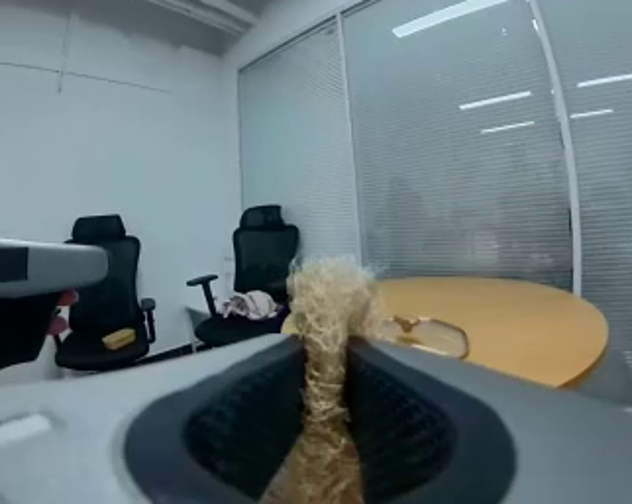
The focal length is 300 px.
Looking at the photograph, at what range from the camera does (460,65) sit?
46.01 inches

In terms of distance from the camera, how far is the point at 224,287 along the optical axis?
8.063ft

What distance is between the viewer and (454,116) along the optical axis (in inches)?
49.28

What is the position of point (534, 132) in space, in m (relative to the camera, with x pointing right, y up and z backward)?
(0.960, 0.483, -1.032)

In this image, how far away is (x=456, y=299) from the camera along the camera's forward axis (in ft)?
3.36

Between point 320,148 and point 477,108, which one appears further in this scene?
point 320,148

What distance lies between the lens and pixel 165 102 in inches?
78.11

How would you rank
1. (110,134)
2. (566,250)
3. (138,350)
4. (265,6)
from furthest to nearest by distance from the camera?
(265,6)
(110,134)
(138,350)
(566,250)

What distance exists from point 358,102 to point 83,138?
183.3cm

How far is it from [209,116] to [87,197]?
3.794 ft

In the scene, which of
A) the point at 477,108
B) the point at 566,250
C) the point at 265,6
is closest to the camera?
the point at 566,250

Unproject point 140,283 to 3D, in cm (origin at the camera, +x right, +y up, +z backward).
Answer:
(-124.6, -26.1, -199.4)

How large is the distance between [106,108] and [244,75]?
1.13 meters

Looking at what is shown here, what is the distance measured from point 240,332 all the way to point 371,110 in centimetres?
145.8

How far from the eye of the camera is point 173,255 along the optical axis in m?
2.15

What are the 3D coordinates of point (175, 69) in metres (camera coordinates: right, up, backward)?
(-1.179, 1.438, -2.002)

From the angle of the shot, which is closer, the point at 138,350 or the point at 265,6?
the point at 138,350

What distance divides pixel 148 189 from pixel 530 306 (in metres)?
2.30

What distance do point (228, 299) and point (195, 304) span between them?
47.4cm

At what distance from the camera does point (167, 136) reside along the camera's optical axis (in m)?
2.02

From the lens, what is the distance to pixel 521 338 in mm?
645

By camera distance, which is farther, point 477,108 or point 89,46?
point 89,46

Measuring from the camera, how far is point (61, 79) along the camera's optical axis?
56.23 inches
